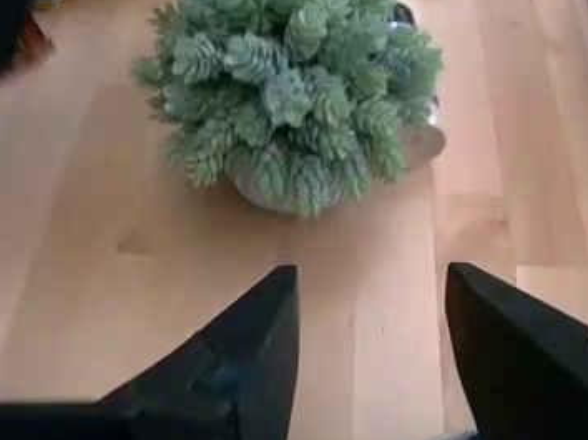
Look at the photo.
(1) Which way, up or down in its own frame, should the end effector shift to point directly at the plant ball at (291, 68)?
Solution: up
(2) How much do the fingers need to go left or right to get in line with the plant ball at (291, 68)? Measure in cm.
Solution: 2.1cm left
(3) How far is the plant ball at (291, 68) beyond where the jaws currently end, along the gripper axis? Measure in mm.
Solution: around 147mm
